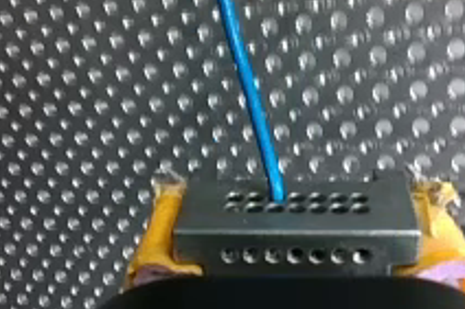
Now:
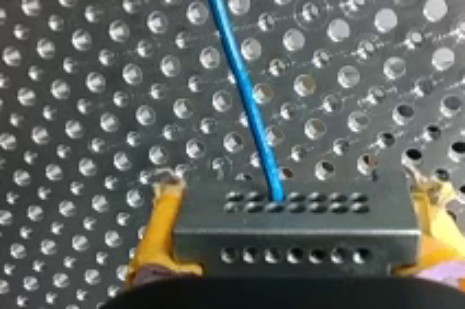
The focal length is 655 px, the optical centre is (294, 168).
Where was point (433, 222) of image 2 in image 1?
on the gripper
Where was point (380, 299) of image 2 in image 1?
on the gripper
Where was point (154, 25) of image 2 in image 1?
hidden
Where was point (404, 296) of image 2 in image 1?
on the gripper
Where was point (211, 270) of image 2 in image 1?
on the gripper
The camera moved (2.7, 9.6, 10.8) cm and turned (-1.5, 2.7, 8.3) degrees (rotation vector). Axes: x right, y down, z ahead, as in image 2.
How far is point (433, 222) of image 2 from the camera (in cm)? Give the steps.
Match in image 1: it moves with the camera, so can't triangulate
Estimated depth ≈ 12.2 cm
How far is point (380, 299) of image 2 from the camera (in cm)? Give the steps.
Match in image 1: it moves with the camera, so can't triangulate
Estimated depth ≈ 8.4 cm
